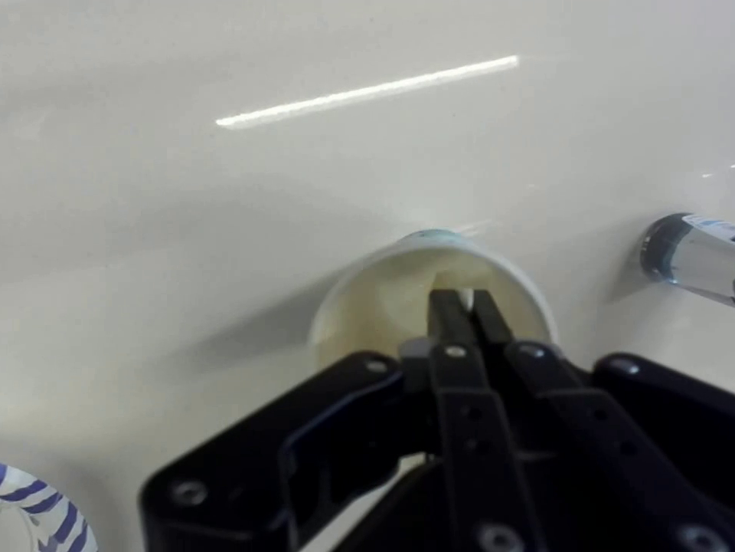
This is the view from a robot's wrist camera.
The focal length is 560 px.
Is the spoon @ [468, 297] nearer to the camera than the surface at [668, 28], or the other way round?
Answer: The spoon @ [468, 297].
What's the distance from my viewpoint to the surface at [484, 403]? Roughly is fine.
Answer: About 10 cm.
Which of these is closer to the viewer: the surface at [733, 372] or the surface at [462, 94]?
Answer: The surface at [462, 94].
Tell me the distance from the viewpoint to the surface at [220, 129]. Roughly is fine.
Answer: About 25 cm.
Which one is closer up, the surface at [50, 73] or the surface at [681, 520]?
Answer: The surface at [681, 520].
Straight-line distance, the surface at [220, 129] to the spoon @ [468, 297]? Roughly is fine.
Answer: About 14 cm.
Using depth, how far is the surface at [50, 73] from the surface at [681, 520]? Roughly is fine.
Answer: About 24 cm.
